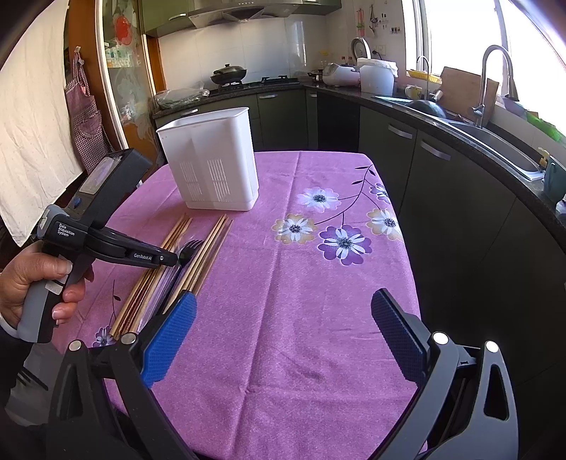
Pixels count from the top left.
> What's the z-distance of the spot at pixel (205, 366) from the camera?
17.7 cm
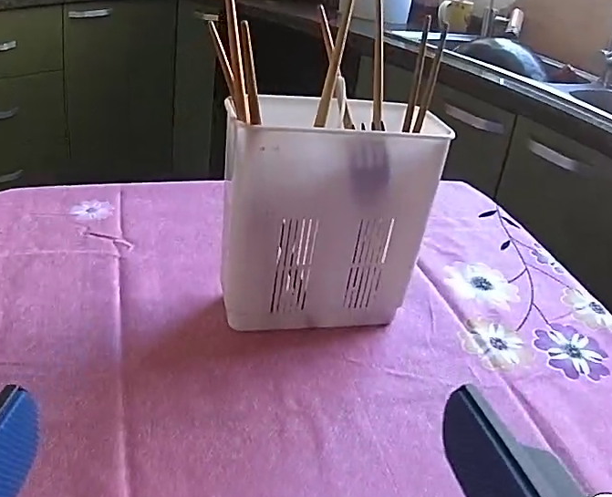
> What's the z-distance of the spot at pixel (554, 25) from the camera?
127.6 cm
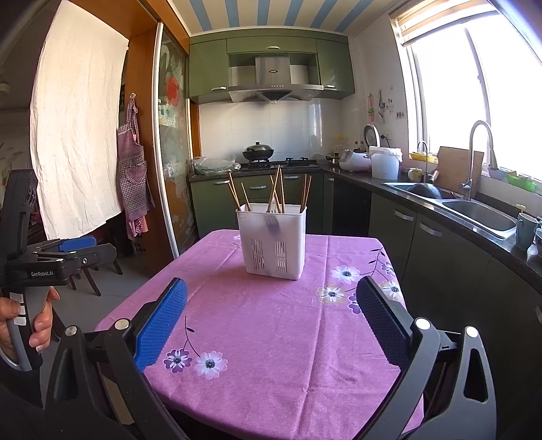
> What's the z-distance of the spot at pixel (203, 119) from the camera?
216.5 cm
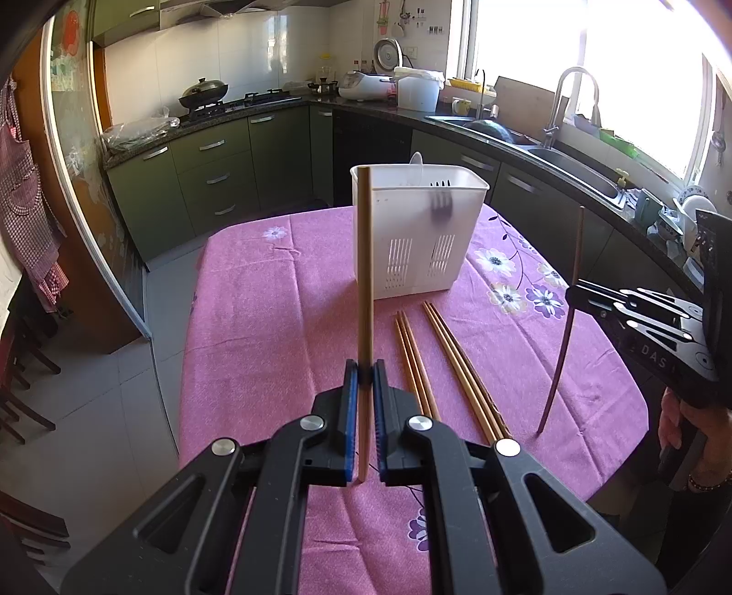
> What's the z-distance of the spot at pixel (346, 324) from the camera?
33.6 cm
